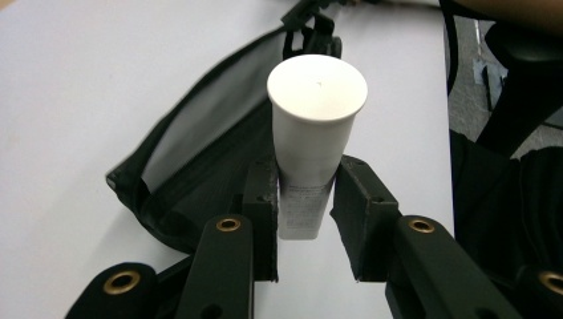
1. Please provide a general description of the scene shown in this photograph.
A dark gripper is positioned above a pale work surface, with a white, tapered container between its jaws. A black item with a mesh-like panel lies on the surface behind it. Part of a dark chair and a grey floor are visible beyond the edge of the surface on the right.
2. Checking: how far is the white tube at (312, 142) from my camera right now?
about 7.8 cm
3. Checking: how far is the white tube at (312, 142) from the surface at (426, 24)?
about 37.5 cm
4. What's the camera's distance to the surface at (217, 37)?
about 32.9 cm
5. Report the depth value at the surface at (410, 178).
about 23.9 cm
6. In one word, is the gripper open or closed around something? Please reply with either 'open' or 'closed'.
Closed
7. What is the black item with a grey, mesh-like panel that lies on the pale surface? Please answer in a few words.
It appears to be a mesh pouch.
